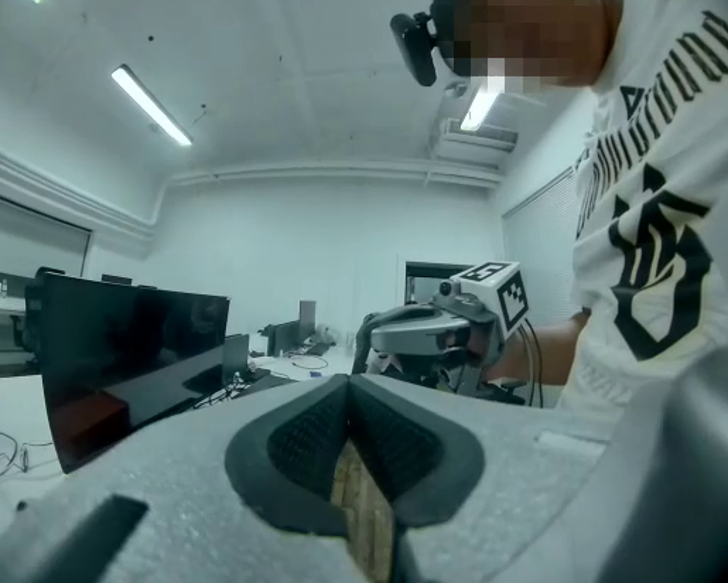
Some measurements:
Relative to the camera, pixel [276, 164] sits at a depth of 2.32 metres.
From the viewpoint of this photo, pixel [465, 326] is 0.21 metres away.
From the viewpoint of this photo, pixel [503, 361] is 0.24 metres away.
